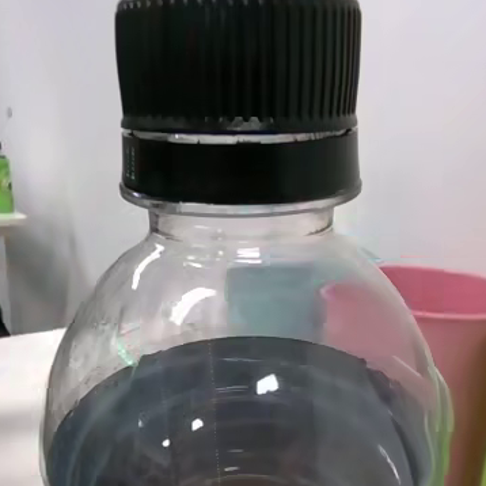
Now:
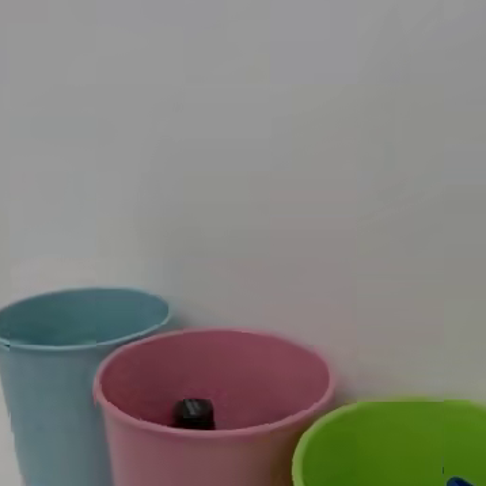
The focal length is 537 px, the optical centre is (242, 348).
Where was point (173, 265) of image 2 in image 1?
[371, 217]
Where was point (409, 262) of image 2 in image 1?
out of view
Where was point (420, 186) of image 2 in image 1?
out of view
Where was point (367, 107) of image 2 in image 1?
out of view
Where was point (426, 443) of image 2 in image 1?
out of view
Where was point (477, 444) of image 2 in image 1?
out of view
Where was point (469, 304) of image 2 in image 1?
out of view
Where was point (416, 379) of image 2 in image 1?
out of view
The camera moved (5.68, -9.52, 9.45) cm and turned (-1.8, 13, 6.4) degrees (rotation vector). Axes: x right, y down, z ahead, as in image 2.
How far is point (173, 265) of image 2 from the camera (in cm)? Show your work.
Same point in image 1: (371, 217)
Lens distortion: small
Without the rotation = (371, 217) rotated by (1.8, -13, -6.4) degrees = (232, 196)
Disparity in y = 196 - 265 = -69 px
Pixels from centre = 196 - 348 = -152 px
Depth = (focal length × move down - pixels from centre × move ahead) / disparity = (537 × (-9.52) - (-152) × 9.45) / (-69) = (-5112.24 - (-1436.4)) / (-69) = -3675.84 / (-69) = 53.3 cm
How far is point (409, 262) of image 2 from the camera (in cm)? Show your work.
Same point in image 1: out of view, so can't triangulate
Depth ≈ 35.9 cm
